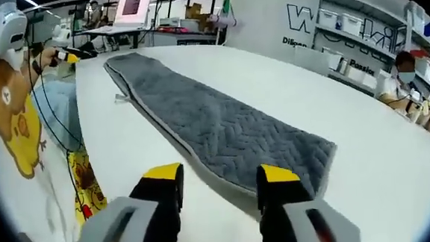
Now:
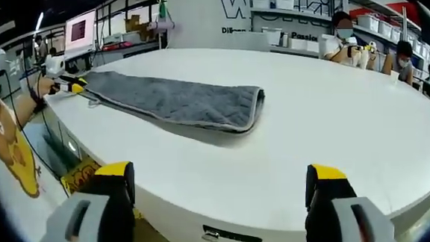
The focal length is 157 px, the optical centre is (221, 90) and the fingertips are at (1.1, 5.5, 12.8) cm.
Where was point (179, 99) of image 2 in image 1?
[232, 134]
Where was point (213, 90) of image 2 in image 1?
[277, 128]
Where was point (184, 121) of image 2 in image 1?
[234, 180]
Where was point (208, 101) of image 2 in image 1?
[270, 148]
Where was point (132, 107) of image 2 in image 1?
[165, 127]
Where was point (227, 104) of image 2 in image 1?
[294, 161]
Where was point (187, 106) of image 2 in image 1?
[241, 151]
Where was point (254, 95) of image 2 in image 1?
[329, 159]
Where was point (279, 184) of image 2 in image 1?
out of view
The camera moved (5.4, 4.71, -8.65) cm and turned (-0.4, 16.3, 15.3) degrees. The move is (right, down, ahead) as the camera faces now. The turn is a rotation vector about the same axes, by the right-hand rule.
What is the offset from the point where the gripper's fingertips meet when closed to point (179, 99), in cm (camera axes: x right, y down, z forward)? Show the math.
Same point in image 1: (232, 134)
Lens distortion: small
With the camera's turn undone = (232, 134) rotated by (0.4, -16.3, -15.3) degrees = (199, 135)
Disparity in y = 135 - 99 = 36 px
Pixels from centre = 135 - 90 = 45 px
Depth = (focal length · move down - pixels from centre · move ahead) / disparity = (157 · 4.71 - 45 · (-8.65)) / 36 = (739.47 - (-389.25)) / 36 = 1128.72 / 36 = 31.4 cm
Right of the camera ≈ -8.6 cm
Down from the camera ≈ 1.8 cm
From the fingertips = (right, down, depth) - fingertips = (-8.6, 1.8, 31.4) - (1.1, 5.5, 12.8) = (-9.7, -3.7, 18.6) cm
If I closed now, would that point be between the fingertips? no
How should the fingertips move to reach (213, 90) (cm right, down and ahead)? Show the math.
Same point in image 1: (277, 128)
Lens distortion: too large to triangulate
Depth by eye ≈ 36.0 cm
Right of the camera ≈ -1.9 cm
Down from the camera ≈ -0.2 cm
From the fingertips = (right, down, depth) - fingertips = (-1.9, -0.2, 36.0) - (1.1, 5.5, 12.8) = (-3.0, -5.7, 23.2) cm
If I closed now, would that point be between the fingertips? no
